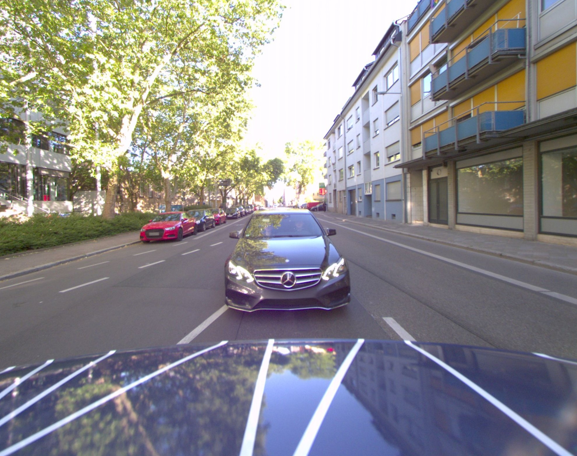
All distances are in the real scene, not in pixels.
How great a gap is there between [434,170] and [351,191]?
676 inches

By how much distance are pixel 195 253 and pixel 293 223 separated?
5.47 meters

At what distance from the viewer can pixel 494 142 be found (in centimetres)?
934

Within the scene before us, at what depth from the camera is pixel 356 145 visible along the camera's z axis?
27965 millimetres

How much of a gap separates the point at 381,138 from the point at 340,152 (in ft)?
46.2

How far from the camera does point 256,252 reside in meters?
4.28

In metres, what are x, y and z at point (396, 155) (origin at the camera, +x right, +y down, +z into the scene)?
(7.81, -5.35, 19.51)

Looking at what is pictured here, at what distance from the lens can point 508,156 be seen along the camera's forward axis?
1027cm

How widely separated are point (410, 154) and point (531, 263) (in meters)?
11.4

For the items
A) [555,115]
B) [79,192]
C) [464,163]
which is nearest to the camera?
[555,115]

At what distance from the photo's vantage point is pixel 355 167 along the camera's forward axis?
94.8 feet

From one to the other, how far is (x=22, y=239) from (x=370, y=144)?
24210 mm

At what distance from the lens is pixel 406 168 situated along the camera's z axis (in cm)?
1677

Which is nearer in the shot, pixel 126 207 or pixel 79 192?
pixel 79 192

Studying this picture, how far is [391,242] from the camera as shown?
11.6 meters

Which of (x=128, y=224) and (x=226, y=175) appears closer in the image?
(x=128, y=224)

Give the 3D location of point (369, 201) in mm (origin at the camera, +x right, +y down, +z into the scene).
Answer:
(7881, -2685, 26482)

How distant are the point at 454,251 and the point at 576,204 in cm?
911

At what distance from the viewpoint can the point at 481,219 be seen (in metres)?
12.0

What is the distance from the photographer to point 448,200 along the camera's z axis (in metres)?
13.9

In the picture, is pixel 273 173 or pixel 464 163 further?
pixel 273 173

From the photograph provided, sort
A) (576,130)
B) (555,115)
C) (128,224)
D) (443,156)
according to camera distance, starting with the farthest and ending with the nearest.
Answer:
1. (128,224)
2. (443,156)
3. (555,115)
4. (576,130)

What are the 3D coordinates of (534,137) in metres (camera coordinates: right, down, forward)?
(7.92, -2.96, 8.88)
